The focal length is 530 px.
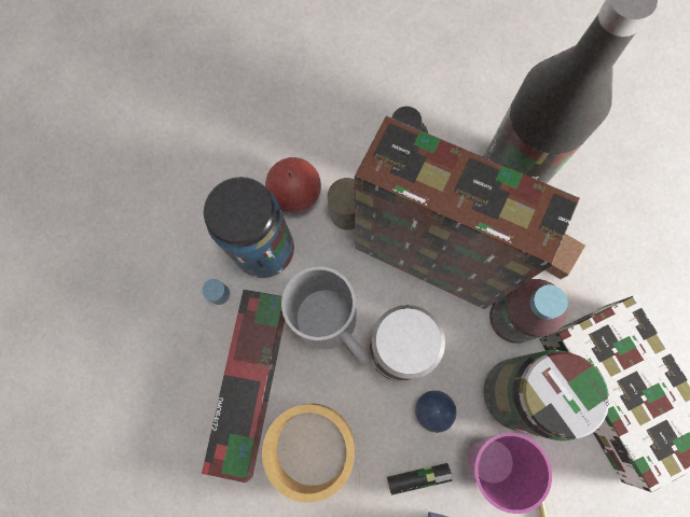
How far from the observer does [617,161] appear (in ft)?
2.114

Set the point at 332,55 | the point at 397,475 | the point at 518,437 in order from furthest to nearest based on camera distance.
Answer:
the point at 332,55, the point at 397,475, the point at 518,437

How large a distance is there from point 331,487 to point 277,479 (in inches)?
2.10

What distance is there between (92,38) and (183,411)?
505mm

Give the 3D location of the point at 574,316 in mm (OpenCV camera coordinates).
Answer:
(255, 64, 601)

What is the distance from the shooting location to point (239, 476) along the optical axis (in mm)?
533

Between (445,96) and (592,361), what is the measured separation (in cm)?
35.5

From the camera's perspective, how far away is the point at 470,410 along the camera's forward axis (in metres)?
0.579

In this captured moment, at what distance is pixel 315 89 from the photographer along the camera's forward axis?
2.224 ft

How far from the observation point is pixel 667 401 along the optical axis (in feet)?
1.706

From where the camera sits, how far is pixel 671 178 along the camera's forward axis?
638 millimetres

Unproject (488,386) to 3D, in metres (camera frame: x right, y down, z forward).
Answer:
(0.149, 0.133, 0.557)

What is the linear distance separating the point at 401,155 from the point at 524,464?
33.6 cm

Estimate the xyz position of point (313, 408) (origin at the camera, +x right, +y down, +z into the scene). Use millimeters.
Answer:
(-32, 152, 537)

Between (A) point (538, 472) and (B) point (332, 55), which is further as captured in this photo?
(B) point (332, 55)

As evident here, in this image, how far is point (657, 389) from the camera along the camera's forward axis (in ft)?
1.715

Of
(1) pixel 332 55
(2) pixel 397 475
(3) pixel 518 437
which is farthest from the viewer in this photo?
(1) pixel 332 55

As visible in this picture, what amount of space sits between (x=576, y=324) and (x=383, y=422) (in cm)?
22.4

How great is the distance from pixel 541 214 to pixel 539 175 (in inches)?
5.84

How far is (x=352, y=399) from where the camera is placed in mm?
585

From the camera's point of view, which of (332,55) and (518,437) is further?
(332,55)

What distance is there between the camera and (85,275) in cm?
62.6
